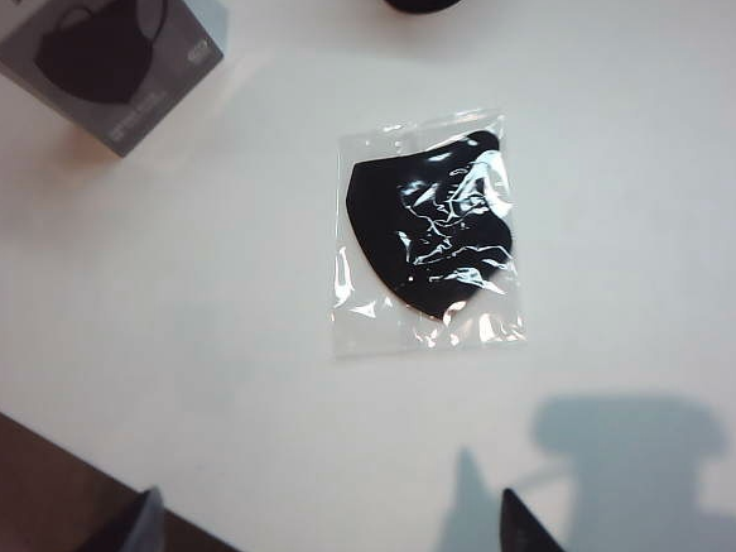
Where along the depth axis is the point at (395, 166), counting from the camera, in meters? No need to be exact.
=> 0.39
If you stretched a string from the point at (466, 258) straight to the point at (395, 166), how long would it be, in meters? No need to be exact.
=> 0.09
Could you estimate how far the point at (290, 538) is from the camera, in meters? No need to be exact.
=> 0.33
